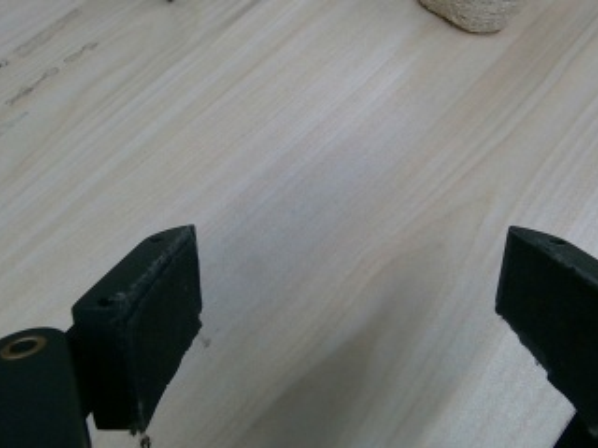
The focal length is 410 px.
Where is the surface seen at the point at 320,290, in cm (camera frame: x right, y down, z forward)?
(0.8, 2.6, 15.8)

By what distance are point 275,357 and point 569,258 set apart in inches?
4.14

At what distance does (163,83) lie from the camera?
7.81 inches

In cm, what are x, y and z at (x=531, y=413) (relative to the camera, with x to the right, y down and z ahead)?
(8.1, 6.6, 13.7)

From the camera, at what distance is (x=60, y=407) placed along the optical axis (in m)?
0.052

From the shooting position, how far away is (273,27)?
20.6 cm

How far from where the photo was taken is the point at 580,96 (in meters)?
0.179

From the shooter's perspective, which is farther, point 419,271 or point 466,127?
point 466,127

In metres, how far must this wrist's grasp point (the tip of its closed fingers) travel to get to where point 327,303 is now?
0.048

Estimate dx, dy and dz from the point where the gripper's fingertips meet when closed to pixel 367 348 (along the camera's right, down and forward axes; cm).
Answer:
(1.1, 3.8, 3.6)

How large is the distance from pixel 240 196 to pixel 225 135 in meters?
0.032

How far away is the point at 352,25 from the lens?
0.203 m

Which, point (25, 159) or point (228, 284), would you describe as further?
point (25, 159)

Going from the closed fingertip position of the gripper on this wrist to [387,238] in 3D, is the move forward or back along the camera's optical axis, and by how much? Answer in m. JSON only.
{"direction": "forward", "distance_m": 0.050}

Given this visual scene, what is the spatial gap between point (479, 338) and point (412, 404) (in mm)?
35

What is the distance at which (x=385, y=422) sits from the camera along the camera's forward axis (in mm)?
140

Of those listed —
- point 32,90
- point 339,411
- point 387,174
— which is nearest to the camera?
point 339,411

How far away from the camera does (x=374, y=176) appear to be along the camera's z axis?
0.567 feet

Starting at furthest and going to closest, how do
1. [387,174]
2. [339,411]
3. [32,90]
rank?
[32,90] → [387,174] → [339,411]

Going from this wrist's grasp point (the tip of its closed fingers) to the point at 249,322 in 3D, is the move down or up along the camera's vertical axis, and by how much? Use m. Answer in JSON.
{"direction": "down", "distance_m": 0.030}

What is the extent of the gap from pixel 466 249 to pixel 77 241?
6.30 inches

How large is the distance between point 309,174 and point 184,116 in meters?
0.066

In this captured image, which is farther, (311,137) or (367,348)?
(311,137)

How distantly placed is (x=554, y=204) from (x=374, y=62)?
10.3 centimetres

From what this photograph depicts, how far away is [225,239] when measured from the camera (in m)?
0.168

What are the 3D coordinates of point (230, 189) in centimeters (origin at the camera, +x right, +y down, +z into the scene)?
(-2.9, -1.5, 17.6)

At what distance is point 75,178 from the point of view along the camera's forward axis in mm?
183
